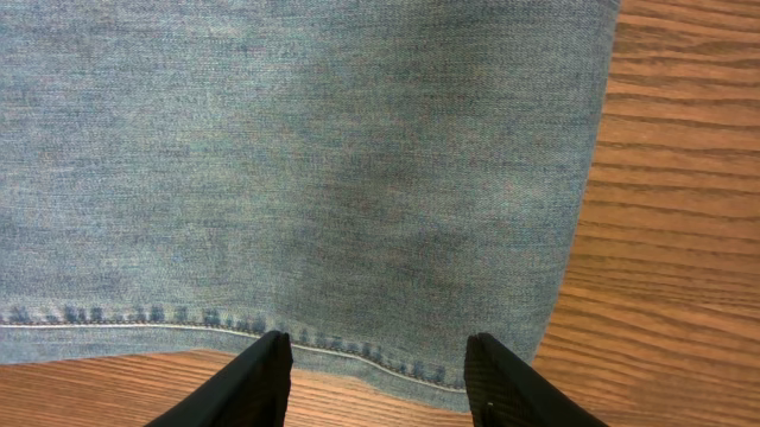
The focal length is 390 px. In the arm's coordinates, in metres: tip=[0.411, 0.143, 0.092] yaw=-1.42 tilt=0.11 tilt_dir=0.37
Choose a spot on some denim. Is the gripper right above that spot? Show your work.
Denim: at (297, 178)
Where the gripper would land: (382, 221)
Offset right in the image ≈ -0.040 m
Offset up in the image ≈ 0.020 m
Image right, in the arm's axes = (cos(yaw), sin(yaw)) = (cos(-1.42), sin(-1.42)) = (0.150, -0.989)
Image up, in the arm's axes = (-sin(yaw), cos(yaw)) = (0.989, 0.150)
Move = offset right × image right + offset up × image up = -0.040 × (0.150, -0.989) + 0.020 × (0.989, 0.150) = (0.014, 0.043) m
Target = tip + move = (0.411, 0.143) + (0.014, 0.043) = (0.425, 0.186) m
Length of the move = √(0.014² + 0.043²) = 0.045 m
Lined up (within 0.02 m)? 0.045 ≥ 0.02, so no
